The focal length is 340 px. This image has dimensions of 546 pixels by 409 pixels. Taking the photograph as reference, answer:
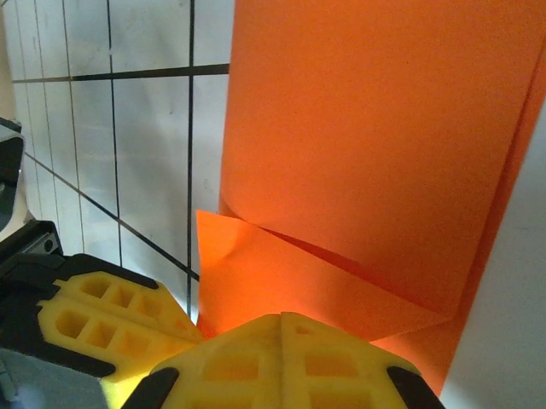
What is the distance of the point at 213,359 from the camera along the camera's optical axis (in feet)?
0.23

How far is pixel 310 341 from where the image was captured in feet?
0.24

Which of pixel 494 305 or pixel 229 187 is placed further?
pixel 229 187

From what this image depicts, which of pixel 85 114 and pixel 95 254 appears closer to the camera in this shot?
pixel 85 114

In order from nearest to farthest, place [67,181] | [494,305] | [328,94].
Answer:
1. [494,305]
2. [328,94]
3. [67,181]

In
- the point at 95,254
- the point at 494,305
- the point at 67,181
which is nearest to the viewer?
the point at 494,305

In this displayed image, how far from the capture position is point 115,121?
226mm

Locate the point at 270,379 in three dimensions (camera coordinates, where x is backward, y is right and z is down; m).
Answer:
(-0.060, 0.000, 0.031)

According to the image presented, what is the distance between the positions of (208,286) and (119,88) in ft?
0.47

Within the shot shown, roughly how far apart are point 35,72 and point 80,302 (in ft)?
1.22

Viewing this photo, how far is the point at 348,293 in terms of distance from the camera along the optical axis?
102 mm

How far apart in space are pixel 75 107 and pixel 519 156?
1.054ft

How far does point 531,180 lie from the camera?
6.8 centimetres

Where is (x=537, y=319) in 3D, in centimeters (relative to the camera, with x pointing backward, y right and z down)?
(-7.1, 5.6, 2.4)

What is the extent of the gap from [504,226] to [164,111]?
0.519 feet

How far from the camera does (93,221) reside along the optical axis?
29.6 cm

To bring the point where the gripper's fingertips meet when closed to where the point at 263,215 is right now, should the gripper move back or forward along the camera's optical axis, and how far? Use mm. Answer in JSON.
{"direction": "forward", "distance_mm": 37}

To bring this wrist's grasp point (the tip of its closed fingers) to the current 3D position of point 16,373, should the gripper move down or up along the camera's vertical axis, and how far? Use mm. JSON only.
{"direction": "down", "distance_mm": 19}

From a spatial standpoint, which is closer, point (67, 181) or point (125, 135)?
point (125, 135)

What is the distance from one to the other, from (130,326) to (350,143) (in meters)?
0.10

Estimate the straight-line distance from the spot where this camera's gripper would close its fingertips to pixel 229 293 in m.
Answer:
0.06

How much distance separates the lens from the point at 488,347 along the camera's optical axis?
79 millimetres

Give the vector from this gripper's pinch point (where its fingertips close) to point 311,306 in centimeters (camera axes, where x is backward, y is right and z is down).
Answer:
(-2.0, 1.1, -0.1)

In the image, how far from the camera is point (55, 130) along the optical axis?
34.9 centimetres

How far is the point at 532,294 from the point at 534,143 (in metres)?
0.03

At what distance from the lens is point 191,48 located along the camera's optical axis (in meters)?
0.15

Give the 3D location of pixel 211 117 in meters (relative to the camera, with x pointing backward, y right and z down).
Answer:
(-0.146, -0.027, -0.039)
